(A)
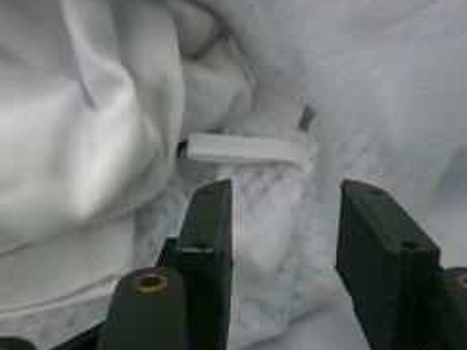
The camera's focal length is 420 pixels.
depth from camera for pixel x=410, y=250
Its depth is about 6.8 cm.
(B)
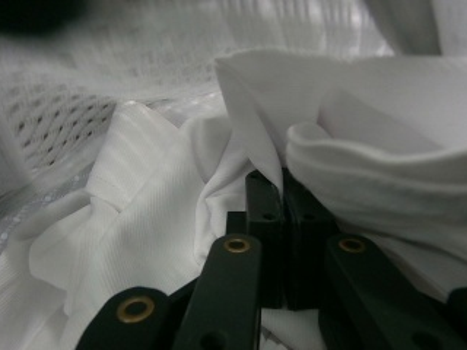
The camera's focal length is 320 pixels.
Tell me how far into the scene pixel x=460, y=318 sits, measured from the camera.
Looks like 5.0 cm.
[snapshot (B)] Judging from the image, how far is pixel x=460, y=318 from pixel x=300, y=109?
~7.6 cm
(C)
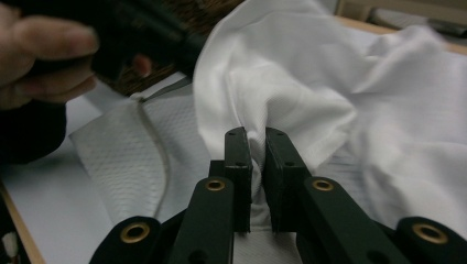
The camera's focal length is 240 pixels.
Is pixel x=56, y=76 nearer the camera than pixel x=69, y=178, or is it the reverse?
Pixel x=56, y=76 sits closer.
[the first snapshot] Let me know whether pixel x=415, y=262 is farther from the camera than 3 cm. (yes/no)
yes
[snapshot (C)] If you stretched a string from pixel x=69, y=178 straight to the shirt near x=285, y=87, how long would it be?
approx 20.8 cm
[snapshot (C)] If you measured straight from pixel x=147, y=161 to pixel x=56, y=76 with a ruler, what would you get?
Around 9.7 cm.
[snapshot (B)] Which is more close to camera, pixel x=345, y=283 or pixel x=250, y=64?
That's pixel x=345, y=283.
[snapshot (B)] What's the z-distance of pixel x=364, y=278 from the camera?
I'd estimate 5.8 cm.
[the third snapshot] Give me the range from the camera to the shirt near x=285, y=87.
The depth is 11.3 cm.
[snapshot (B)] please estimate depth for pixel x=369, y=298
Estimated at 5.3 cm.
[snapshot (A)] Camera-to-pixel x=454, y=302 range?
Around 6.0 cm.
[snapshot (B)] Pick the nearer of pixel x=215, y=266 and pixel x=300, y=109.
Pixel x=215, y=266 is the nearer one.
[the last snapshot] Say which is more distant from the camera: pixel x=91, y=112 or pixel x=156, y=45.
Pixel x=91, y=112, I'd say.
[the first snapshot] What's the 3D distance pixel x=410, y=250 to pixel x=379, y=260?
approx 0.8 cm
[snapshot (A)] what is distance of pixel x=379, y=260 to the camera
Looks like 7.5 cm.
